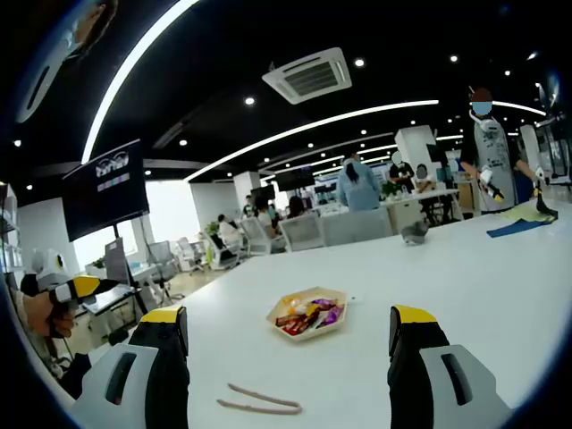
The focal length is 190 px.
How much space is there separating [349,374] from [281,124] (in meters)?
4.21

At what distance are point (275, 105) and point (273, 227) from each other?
2188 mm

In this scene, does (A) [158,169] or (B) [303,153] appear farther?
(B) [303,153]

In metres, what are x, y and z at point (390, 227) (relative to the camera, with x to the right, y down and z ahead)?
(0.651, 0.042, 1.104)

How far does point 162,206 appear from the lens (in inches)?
173.95

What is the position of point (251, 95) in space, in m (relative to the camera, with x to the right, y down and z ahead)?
(-0.588, -1.956, 2.427)

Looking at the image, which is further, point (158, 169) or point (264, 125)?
point (158, 169)

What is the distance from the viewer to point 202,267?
4174mm

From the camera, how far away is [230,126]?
3.27 metres

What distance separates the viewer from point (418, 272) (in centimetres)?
48.5

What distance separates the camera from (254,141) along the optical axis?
4320mm

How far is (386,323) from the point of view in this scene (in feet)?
1.07

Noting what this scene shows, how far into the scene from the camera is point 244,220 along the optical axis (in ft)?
7.97

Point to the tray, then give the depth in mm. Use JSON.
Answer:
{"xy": [270, 314], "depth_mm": 449}

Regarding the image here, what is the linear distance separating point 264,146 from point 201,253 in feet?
10.62

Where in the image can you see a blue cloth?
(514, 228)

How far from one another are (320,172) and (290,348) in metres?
5.42

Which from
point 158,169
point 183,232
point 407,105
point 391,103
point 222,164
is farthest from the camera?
point 222,164

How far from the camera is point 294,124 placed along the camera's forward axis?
12.485ft
